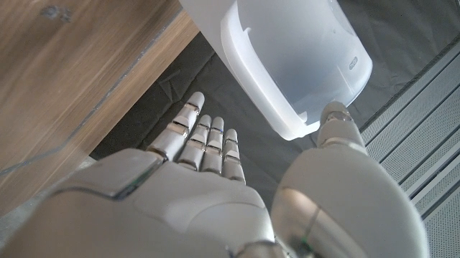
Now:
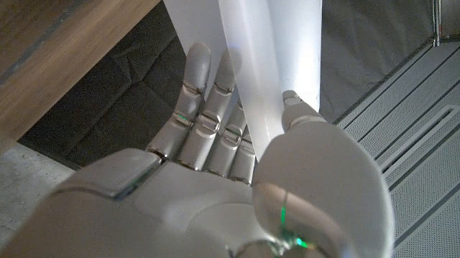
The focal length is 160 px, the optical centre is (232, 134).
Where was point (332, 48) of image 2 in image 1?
hidden
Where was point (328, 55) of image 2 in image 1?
hidden
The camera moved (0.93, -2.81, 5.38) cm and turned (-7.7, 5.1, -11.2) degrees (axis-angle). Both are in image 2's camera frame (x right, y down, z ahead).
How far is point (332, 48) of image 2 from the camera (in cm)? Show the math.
Match in image 1: hidden, so can't triangulate
Depth ≈ 62.9 cm
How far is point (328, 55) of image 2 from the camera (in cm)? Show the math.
Match in image 1: hidden, so can't triangulate
Depth ≈ 63.8 cm
